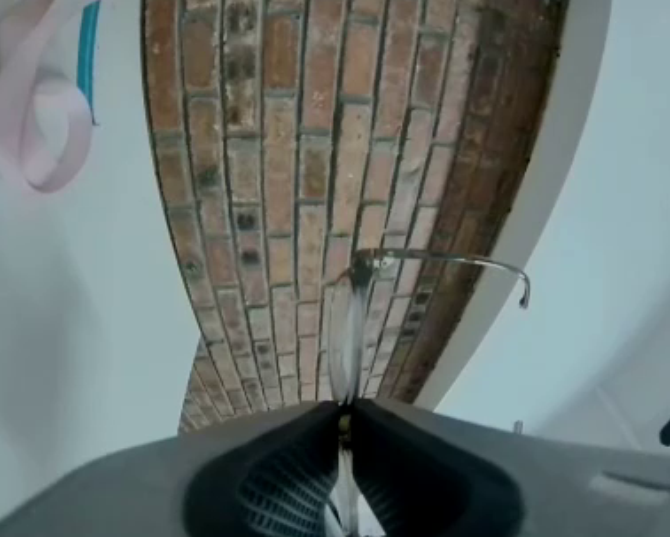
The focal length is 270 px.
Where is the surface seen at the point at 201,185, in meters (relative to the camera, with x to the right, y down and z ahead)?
(-0.234, -0.146, 0.434)

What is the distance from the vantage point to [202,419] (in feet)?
2.916

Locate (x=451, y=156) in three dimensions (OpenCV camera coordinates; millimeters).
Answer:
(228, -223, 481)

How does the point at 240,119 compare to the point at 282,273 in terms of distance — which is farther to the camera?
the point at 282,273

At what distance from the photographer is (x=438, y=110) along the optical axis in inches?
16.77

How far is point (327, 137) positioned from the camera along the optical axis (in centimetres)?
42.7

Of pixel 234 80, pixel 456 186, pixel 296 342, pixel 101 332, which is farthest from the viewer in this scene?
pixel 296 342

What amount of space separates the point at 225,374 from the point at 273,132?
68.3 centimetres

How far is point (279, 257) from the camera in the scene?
1.800ft

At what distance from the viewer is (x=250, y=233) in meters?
0.504

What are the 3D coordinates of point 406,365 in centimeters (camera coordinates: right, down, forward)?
(26.6, 36.5, 94.0)

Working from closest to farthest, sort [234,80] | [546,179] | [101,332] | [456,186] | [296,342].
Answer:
1. [101,332]
2. [234,80]
3. [546,179]
4. [456,186]
5. [296,342]

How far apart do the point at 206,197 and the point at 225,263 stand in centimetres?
14.3

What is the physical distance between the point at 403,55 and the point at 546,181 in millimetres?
346

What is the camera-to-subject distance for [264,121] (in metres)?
0.396

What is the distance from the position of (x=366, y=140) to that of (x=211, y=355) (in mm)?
657

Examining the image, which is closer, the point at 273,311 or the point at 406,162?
the point at 406,162

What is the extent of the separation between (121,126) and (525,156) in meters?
0.753

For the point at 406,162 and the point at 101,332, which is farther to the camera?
the point at 406,162

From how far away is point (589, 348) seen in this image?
2.639 feet

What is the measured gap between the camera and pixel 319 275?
1.958 feet

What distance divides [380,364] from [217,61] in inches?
36.33

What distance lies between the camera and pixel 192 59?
322 mm
